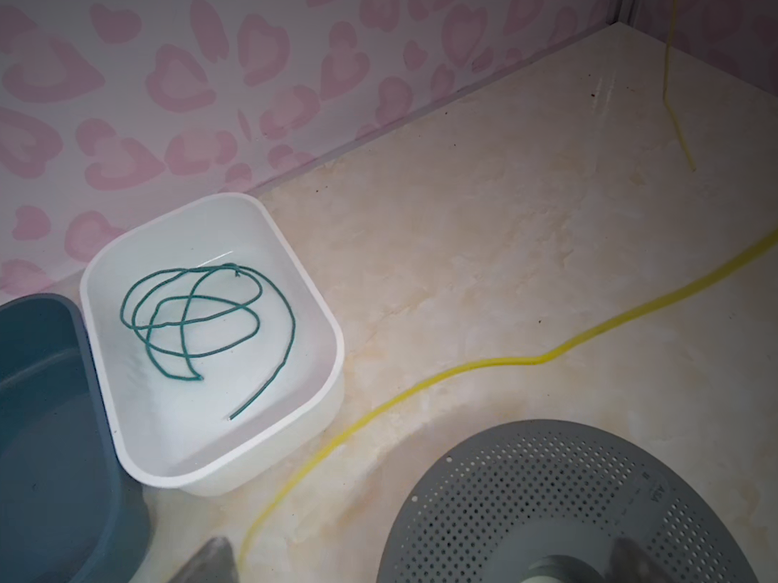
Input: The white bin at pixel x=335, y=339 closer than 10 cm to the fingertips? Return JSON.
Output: {"value": false}
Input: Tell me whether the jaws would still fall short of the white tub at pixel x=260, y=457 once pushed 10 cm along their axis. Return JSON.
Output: {"value": true}
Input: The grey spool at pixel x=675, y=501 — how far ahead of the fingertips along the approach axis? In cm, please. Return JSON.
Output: {"value_cm": 12.9}
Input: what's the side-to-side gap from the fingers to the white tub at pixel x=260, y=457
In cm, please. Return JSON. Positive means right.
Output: {"right_cm": -10.4}
